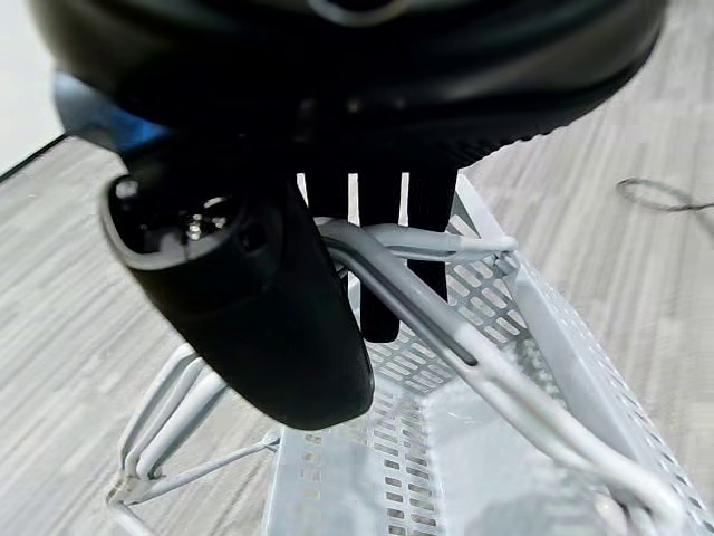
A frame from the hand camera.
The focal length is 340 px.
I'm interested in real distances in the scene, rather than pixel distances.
line length the spot at (x=201, y=519) to the spot at (x=119, y=54) - 82.6 centimeters
the spot at (x=137, y=351)/the spot at (x=201, y=519) farther from lens - the spot at (x=137, y=351)
the spot at (x=239, y=490) depth - 65.6 centimeters
the spot at (x=119, y=54) depth from viewpoint - 4.4 centimeters
distance the spot at (x=658, y=493) to the spot at (x=333, y=238) - 13.0 centimeters
farther from lens, the spot at (x=609, y=139) or the spot at (x=658, y=493) - the spot at (x=609, y=139)
depth to the spot at (x=333, y=238) - 8.9 centimeters
